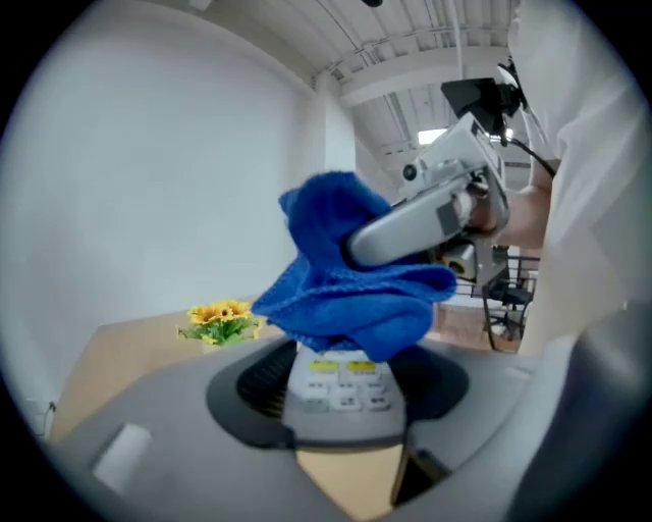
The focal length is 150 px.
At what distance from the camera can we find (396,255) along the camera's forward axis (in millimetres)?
104

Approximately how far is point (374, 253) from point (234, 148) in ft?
3.694

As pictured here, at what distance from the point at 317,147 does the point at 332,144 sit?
0.463ft

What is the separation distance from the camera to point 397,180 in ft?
11.185

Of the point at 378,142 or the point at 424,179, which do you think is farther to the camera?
the point at 378,142

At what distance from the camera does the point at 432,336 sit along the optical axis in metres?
0.433

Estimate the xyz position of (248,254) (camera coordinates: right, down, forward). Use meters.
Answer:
(-0.508, -0.032, 0.904)

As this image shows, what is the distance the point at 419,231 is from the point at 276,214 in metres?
1.096

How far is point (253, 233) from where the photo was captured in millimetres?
925

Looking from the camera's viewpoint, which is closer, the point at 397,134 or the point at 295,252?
the point at 295,252

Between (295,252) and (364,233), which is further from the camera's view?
(295,252)

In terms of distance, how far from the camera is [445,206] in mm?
98

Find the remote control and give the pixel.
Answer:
[344, 385]

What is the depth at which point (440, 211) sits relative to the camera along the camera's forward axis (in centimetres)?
9.8

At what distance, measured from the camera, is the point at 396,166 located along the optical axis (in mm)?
2457

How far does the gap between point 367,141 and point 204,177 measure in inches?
92.31

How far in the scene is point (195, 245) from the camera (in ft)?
2.150

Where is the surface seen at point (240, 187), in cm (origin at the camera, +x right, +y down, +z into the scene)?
(-54.3, -45.0, 82.6)
